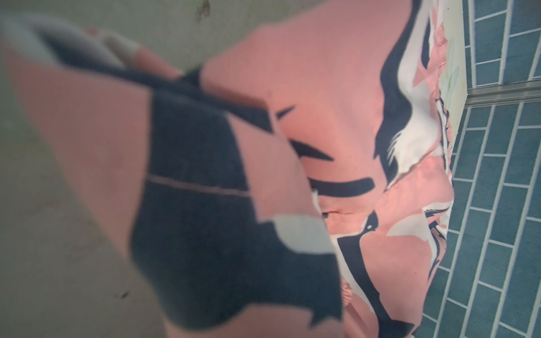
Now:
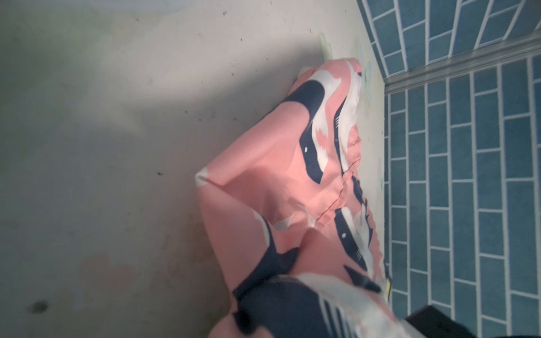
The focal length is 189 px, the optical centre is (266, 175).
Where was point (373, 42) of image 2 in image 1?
[467, 46]
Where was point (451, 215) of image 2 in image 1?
[515, 255]
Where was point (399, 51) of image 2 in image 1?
[497, 60]
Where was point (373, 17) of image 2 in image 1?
[476, 17]
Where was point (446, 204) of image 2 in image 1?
[512, 242]
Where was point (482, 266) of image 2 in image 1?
out of view
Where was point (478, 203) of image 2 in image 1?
out of view
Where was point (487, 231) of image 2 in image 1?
out of view
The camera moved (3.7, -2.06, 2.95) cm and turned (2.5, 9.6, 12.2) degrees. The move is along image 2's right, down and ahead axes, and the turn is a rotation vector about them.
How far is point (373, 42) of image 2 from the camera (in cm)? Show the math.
Same point in image 1: (467, 46)
Lens distortion: small, but non-square pixels can throw off triangulation
Estimated depth ≈ 40.4 cm
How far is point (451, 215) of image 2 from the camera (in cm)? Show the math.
Same point in image 1: (515, 255)
Lens distortion: small
Corrected for the turn = (515, 255) rotated by (-2.5, -9.6, -12.2) degrees = (455, 207)
Disparity in y = 207 − 215 = -8 px, too small to triangulate
Estimated depth ≈ 45.5 cm
